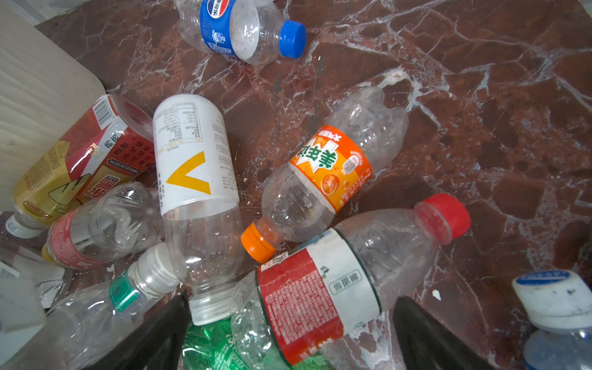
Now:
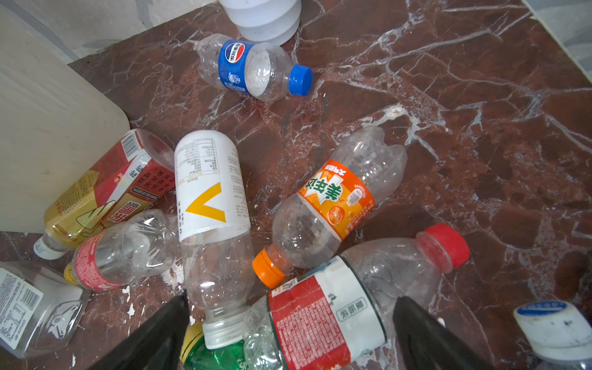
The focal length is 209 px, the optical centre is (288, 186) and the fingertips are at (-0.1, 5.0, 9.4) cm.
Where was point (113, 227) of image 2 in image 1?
[89, 202]
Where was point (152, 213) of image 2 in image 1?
[130, 186]
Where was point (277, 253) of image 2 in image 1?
[267, 226]
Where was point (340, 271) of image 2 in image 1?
[334, 243]
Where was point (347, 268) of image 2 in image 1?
[342, 240]
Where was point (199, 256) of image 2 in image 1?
[186, 232]
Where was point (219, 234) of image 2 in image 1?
[205, 208]
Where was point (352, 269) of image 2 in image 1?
[347, 241]
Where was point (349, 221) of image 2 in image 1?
[344, 191]
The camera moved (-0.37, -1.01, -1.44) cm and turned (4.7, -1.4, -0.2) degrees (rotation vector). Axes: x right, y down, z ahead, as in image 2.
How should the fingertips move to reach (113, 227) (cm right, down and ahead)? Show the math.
Match in image 1: (89, 202)
Lens distortion: small
Corrected for the turn = (89, 202) rotated by (-4.7, 1.4, 0.2) degrees = (97, 218)
Disparity in x = 97 - 113 = -16 px
Pixels from centre = 97 - 288 = -191 px
Depth = (focal length * move right - pixels from centre * move ahead) / disparity = (209 * (-0.37) - (-191) * (-1.44)) / (-16) = (-77.33 - 275.04) / (-16) = -352.37 / (-16) = 22.0 cm
Right of the camera: about -18.5 cm
Down from the camera: about 4.1 cm
From the fingertips = (right, down, depth) - fingertips = (-18.5, 4.1, 22.0) - (-0.1, 5.0, 9.4) = (-18.4, -0.9, 12.6) cm
Would closing now pinch that exact spot? no
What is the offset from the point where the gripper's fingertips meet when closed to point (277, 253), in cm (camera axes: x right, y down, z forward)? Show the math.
Match in image 1: (267, 226)
Lens distortion: small
Corrected for the turn = (267, 226) rotated by (-4.7, 1.4, 0.2) degrees = (272, 244)
Disparity in y = 244 - 253 = -9 px, too small to triangulate
Estimated depth: about 18.1 cm
Right of the camera: about -1.0 cm
Down from the camera: about 5.4 cm
From the fingertips = (right, down, depth) - fingertips = (-1.0, 5.4, 18.1) - (-0.1, 5.0, 9.4) = (-0.9, 0.4, 8.7) cm
Would closing now pinch that exact spot? no
